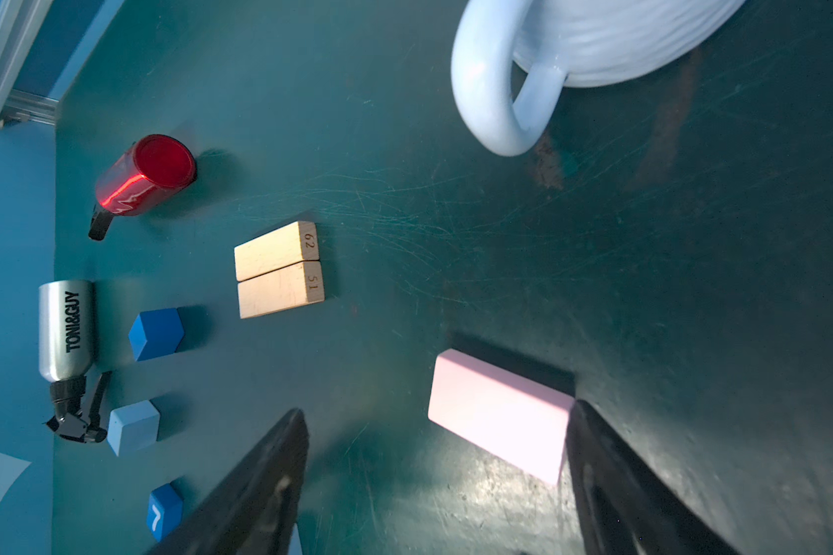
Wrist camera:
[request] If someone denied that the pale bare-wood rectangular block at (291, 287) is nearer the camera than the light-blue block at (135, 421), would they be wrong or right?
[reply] wrong
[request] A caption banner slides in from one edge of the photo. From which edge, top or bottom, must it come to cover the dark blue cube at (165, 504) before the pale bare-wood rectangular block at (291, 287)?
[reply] bottom
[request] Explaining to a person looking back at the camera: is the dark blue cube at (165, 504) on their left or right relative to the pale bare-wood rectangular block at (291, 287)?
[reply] right
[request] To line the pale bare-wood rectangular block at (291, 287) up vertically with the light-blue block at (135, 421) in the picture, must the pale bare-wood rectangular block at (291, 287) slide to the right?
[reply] no
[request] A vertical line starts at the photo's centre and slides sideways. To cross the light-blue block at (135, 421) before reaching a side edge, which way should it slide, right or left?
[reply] left
